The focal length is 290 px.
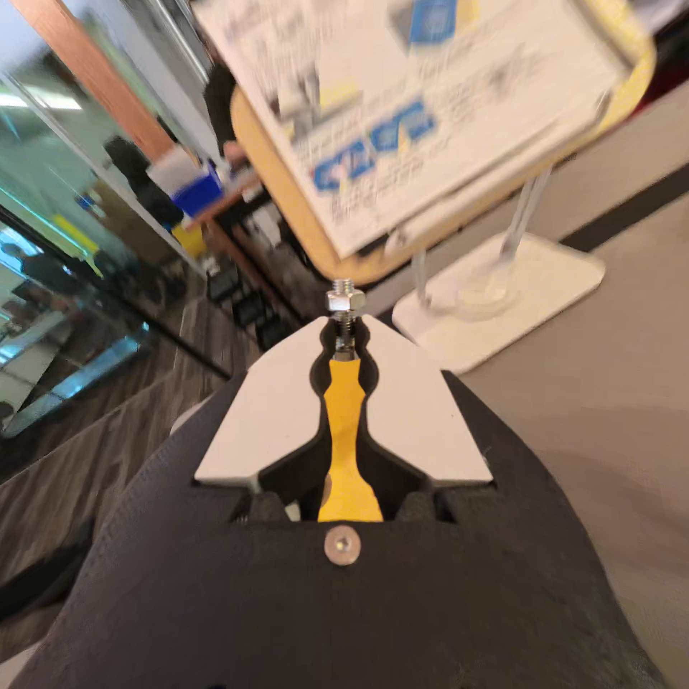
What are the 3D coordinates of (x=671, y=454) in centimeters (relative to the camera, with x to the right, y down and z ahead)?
(25.4, 8.6, 22.5)

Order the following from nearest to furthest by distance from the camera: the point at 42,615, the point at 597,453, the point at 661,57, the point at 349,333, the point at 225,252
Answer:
the point at 349,333 → the point at 597,453 → the point at 42,615 → the point at 661,57 → the point at 225,252

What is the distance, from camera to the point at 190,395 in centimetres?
262.7

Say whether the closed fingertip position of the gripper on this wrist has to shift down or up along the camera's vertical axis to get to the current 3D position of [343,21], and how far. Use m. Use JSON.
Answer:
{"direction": "up", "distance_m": 0.295}

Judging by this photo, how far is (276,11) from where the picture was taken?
0.949 ft

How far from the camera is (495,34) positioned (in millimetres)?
258

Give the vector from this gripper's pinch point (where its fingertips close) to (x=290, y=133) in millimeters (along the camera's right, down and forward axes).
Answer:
(-52, -192, 135)

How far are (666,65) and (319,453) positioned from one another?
4079 mm

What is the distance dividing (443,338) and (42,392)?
554.6cm

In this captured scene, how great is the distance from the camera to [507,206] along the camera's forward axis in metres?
0.49

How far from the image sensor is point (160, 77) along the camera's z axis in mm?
2636

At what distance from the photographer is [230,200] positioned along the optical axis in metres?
1.27

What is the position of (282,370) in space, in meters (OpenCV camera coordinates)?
(-0.020, 0.008, 0.094)

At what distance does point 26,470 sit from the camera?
10.442ft

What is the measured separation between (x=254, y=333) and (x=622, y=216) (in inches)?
102.19

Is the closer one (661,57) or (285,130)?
(285,130)

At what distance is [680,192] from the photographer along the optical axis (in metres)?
0.36

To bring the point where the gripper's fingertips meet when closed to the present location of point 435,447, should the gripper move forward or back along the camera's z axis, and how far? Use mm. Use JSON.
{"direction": "back", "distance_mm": 73}

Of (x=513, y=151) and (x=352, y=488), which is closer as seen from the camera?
(x=513, y=151)

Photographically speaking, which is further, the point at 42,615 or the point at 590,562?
the point at 42,615

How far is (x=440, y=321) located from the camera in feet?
1.32

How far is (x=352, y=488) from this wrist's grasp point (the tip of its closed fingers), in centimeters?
24.2

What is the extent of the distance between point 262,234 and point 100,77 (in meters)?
2.14

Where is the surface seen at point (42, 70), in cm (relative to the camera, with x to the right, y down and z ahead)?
(-255.4, -231.8, 244.2)

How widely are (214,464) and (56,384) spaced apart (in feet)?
18.43

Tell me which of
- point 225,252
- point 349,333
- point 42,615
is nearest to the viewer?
point 349,333

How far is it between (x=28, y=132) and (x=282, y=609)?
4.34m
